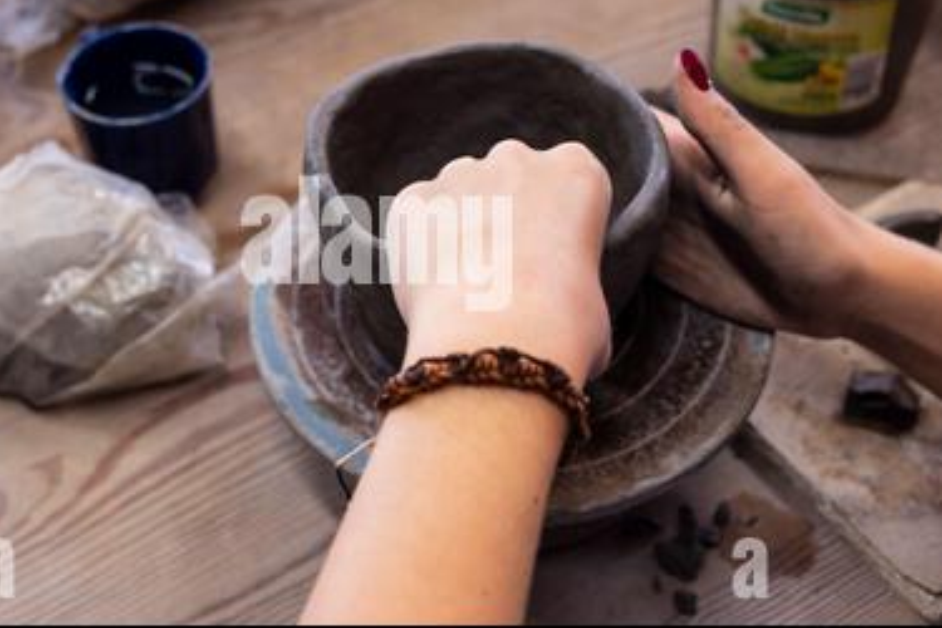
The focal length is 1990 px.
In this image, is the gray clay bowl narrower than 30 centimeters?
Yes
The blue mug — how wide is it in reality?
~7.7 centimeters
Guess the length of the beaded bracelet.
~7.4 centimeters
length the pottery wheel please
~21.3 centimeters
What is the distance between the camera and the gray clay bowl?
~92.3 centimeters
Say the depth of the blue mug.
~105.5 centimeters
